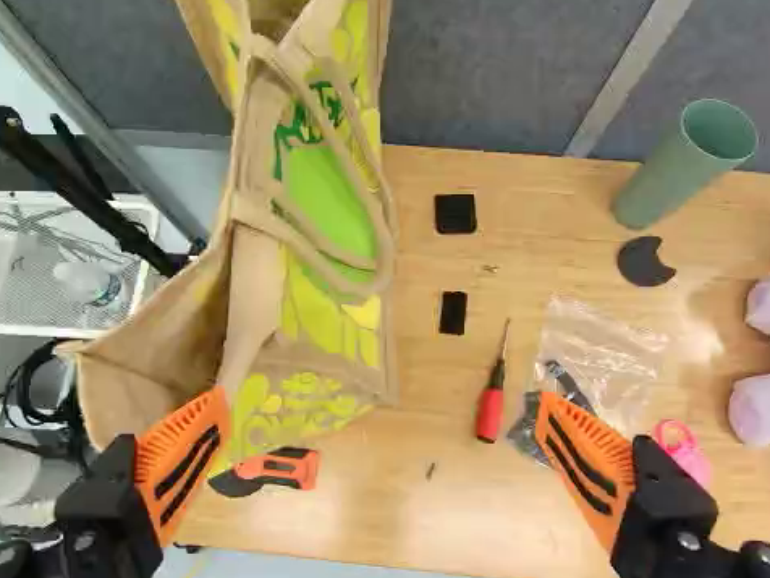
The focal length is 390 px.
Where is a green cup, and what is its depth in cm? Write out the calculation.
Location: (686, 162)
Edge pixels: (662, 138), (697, 191)
Apparent size = sqrt((697 - 662)^2 + (191 - 138)^2) = 64 px
Real size ≈ 7.6 cm
Distance from the camera = focal length * real size / apparent size = 390 * 7.6 / 64 = 46.3 cm
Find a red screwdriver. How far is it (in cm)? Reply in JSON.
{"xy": [492, 403], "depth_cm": 47.9}
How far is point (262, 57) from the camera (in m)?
0.294
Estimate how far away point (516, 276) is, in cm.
55.6
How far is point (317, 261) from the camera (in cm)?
31.6
